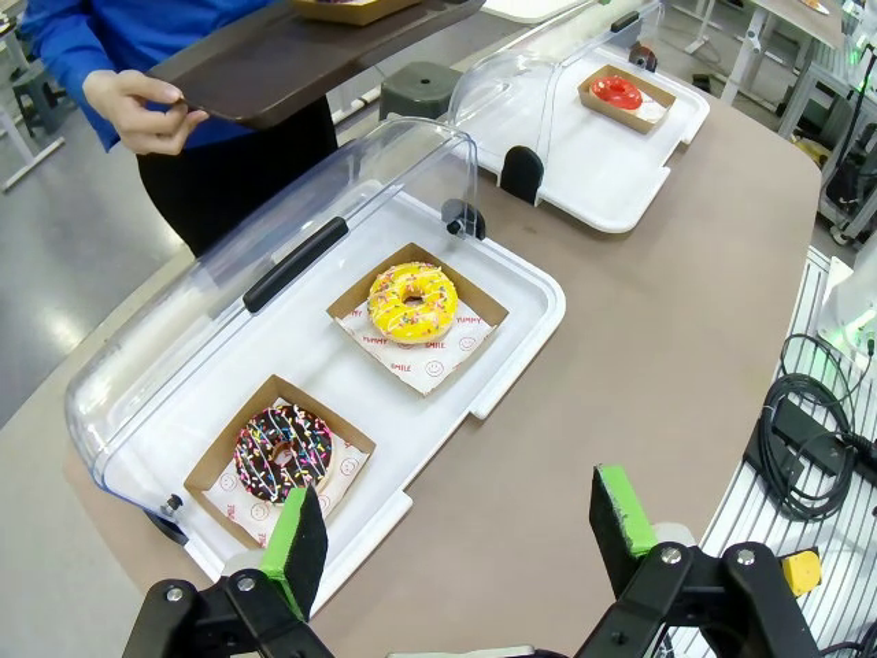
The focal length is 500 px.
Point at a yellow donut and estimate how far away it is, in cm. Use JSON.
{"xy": [421, 321], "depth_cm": 49.1}
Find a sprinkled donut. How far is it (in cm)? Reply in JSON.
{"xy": [284, 444], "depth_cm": 42.1}
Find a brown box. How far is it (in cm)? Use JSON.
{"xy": [625, 117], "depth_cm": 70.1}
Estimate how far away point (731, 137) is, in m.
0.734
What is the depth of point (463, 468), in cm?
45.7
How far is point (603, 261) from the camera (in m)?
0.582
